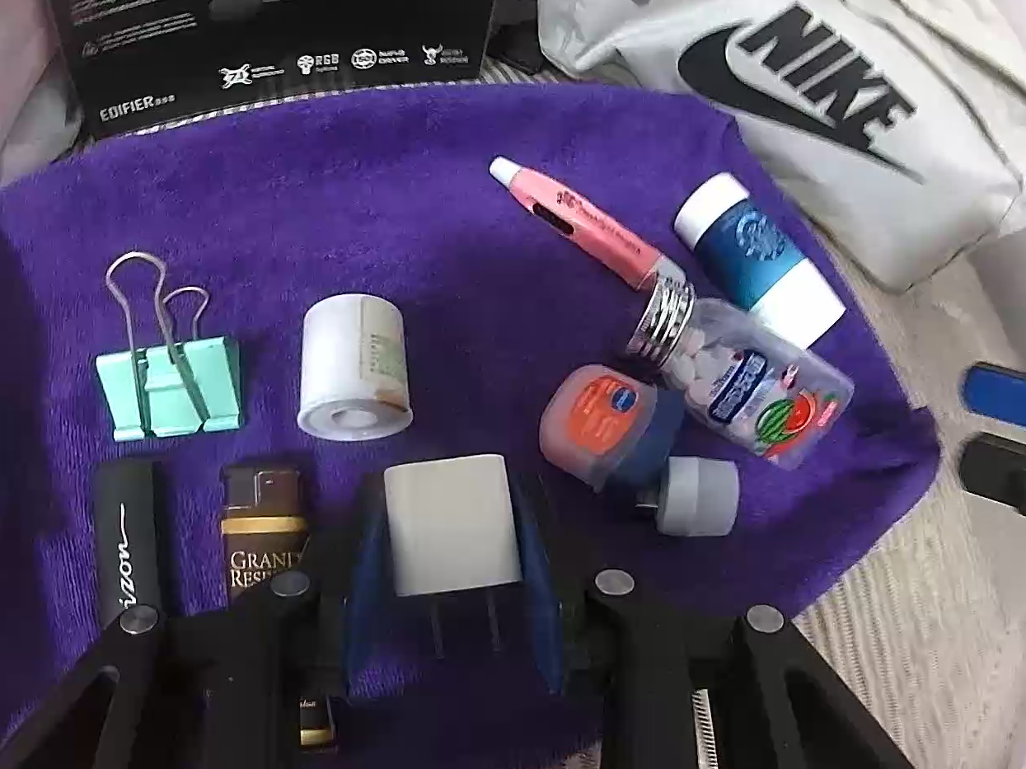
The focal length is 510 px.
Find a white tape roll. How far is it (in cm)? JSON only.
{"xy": [354, 367], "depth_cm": 12.1}
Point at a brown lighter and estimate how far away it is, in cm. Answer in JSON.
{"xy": [263, 527], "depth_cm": 11.6}
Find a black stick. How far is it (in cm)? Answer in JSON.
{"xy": [127, 541], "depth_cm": 10.7}
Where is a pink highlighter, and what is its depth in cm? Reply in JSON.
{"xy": [578, 222], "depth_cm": 18.0}
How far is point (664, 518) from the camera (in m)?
0.125
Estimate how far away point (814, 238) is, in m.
0.174
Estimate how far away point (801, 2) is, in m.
0.150
